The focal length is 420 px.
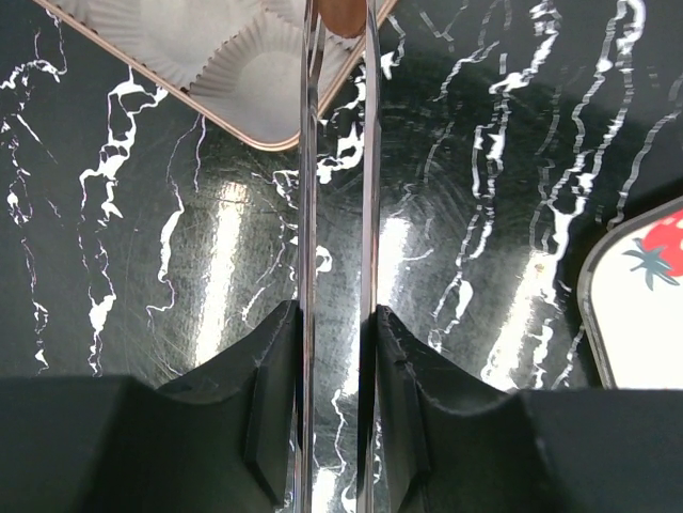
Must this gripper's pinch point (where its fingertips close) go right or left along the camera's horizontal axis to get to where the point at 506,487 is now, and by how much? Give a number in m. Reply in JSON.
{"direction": "right", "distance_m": 0.016}

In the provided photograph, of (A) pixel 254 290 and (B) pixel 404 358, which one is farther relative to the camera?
(A) pixel 254 290

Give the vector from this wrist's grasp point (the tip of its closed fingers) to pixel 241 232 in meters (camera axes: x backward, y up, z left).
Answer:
(-0.114, 0.037, 0.062)

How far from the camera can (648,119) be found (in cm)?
26.2

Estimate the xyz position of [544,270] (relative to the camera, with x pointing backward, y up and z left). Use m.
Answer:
(-0.284, -0.007, -0.138)

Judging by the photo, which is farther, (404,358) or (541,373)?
(541,373)

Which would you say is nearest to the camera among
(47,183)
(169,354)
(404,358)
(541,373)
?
(404,358)

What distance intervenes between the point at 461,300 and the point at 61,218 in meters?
0.263

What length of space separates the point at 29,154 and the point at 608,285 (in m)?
0.379

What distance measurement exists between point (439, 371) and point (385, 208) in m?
0.188

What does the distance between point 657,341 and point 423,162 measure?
0.719 ft

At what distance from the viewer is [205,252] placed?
0.265 m

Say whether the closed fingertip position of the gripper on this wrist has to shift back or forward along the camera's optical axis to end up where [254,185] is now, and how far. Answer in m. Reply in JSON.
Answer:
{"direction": "forward", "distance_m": 0.107}

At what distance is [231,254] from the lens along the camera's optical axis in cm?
26.7

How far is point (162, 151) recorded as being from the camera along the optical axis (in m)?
0.248

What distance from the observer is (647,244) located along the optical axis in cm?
27.8

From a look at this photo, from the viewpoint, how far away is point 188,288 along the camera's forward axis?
27.1 cm

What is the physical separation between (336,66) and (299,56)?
3.1 cm

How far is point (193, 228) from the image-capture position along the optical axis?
0.261m

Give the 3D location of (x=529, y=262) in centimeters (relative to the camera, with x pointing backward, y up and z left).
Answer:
(-28.2, -0.1, -12.7)

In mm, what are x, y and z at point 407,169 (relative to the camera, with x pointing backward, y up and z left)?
(-260, 57, -40)

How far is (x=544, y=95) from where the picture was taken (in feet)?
0.833

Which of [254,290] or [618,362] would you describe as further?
[618,362]

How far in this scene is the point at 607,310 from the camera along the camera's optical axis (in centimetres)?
28.7

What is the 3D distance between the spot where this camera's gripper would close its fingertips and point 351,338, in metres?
0.143

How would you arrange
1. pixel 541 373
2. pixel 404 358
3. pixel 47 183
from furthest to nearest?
pixel 541 373 > pixel 47 183 > pixel 404 358

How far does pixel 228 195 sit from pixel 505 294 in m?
0.196
